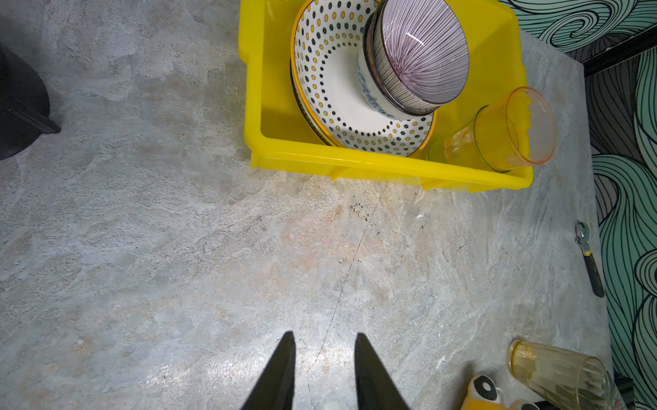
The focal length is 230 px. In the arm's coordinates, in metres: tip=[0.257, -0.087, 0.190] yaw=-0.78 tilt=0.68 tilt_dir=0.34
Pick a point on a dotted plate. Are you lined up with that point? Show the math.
Dotted plate: at (327, 39)
Where the gripper would land if lowered straight down: (266, 281)
Gap right in the picture ~ 0.059 m
Gap up in the picture ~ 0.273 m
Picture right, in the arm's axes = (cos(yaw), sin(yaw)) = (cos(-0.78), sin(-0.78)) = (0.711, -0.703)
Picture up, in the arm's axes = (-sin(yaw), cos(yaw)) = (0.703, 0.711)
Move = gap right * picture right + gap up * picture up = 0.059 * (0.711, -0.703) + 0.273 * (0.703, 0.711) = (0.234, 0.153) m
Target = tip + move = (0.257, -0.087) + (0.234, 0.153) = (0.491, 0.066) m
Length of the move = sqrt(0.234**2 + 0.153**2) = 0.280 m
Lined up (within 0.02 m)? 0.280 >= 0.02, so no
